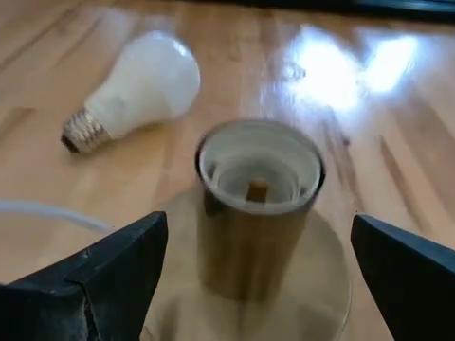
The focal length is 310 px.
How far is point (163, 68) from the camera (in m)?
0.21
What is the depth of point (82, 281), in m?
0.06
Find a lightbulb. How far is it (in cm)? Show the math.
Location: (146, 94)
Edges: (106, 140), (182, 45)
Size in the image = √((182 − 106)² + (140 − 45)²) = 122 px
True size ≈ 8.5 cm
Depth = focal length × true size / size in the image = 310 × 8.5 / 122 = 21.6 cm
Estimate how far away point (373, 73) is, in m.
0.33
